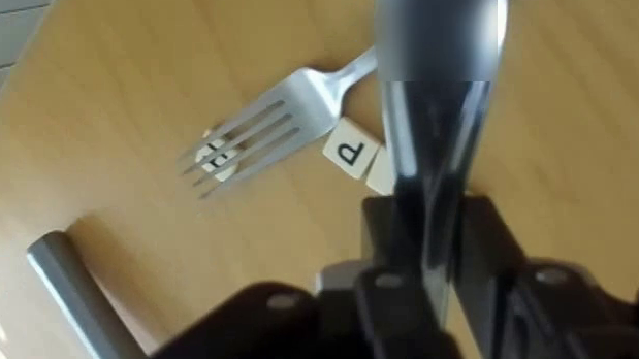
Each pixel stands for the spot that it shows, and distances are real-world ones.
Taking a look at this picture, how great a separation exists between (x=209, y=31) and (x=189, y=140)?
0.175 ft

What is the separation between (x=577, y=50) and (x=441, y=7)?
0.111 metres

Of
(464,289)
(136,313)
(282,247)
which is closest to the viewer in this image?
(464,289)

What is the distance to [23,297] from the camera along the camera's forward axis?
448 mm

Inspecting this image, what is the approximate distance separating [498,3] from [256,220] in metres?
0.202

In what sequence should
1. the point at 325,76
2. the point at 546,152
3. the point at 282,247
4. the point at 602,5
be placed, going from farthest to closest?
the point at 282,247
the point at 325,76
the point at 546,152
the point at 602,5

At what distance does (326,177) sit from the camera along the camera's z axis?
1.016 feet

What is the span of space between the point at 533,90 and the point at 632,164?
3.9cm

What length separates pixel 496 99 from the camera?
0.263 metres

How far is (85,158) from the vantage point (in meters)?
0.380

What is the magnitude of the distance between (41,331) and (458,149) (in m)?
0.363

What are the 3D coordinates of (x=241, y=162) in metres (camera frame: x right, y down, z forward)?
(-0.034, -0.008, 0.327)

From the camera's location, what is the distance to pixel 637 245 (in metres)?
0.256

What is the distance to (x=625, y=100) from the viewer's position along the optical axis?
0.794 feet

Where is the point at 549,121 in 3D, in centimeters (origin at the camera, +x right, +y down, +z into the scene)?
(7.7, -2.0, 25.6)

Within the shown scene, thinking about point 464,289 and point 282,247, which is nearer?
point 464,289

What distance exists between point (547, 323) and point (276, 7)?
8.03 inches

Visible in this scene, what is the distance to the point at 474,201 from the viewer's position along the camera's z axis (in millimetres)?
163

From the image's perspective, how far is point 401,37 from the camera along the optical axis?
151 millimetres

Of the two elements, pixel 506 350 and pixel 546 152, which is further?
pixel 546 152

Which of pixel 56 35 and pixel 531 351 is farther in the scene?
pixel 56 35

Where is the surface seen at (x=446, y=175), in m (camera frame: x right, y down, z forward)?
(0.027, -0.001, 0.160)

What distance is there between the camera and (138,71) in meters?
0.342
